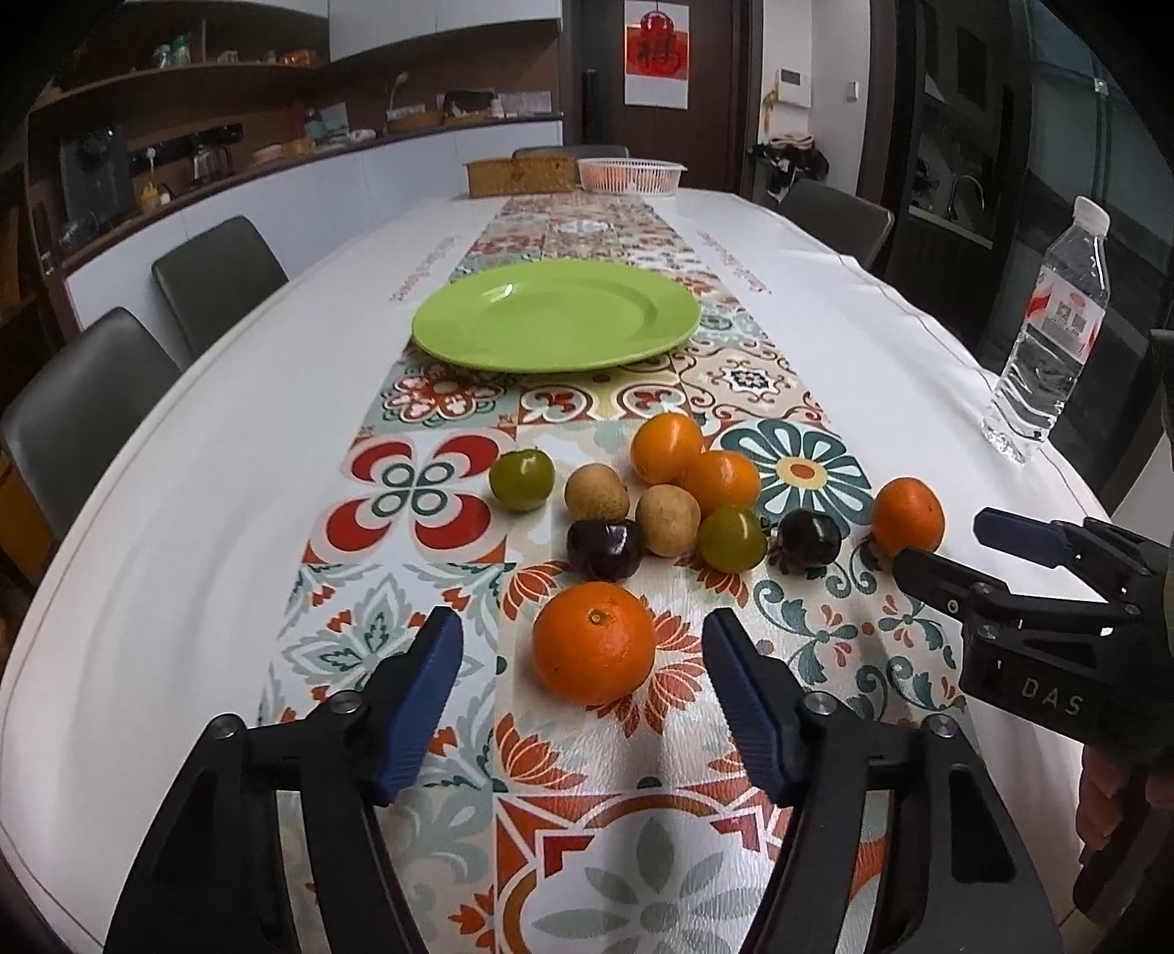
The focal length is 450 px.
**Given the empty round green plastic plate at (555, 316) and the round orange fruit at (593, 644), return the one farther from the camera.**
The empty round green plastic plate.

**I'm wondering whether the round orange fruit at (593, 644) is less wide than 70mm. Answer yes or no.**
Yes.

